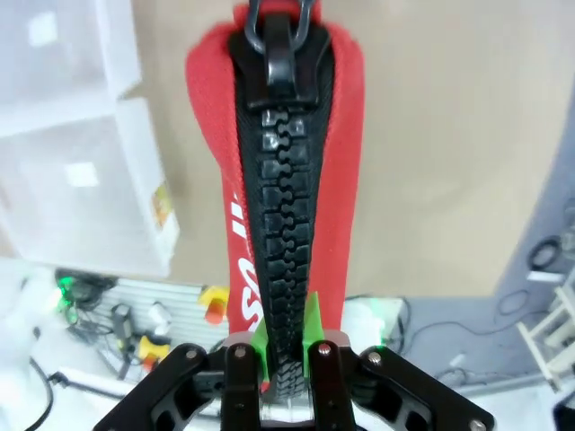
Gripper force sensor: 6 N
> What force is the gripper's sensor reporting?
6 N
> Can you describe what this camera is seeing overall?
A dark gripper at the bottom of the view is at the end of a red fabric item with white lettering and a chunky black closure running down its middle. It is over a plain tan surface, with translucent white containers on the left. Cables, small yellow and orange items and other clutter are visible toward the bottom and right.
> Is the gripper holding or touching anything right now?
Yes, its fingers appear to be gripping the lower end of a red fabric piece with a black zipper.
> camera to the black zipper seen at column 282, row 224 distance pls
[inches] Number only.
3.5
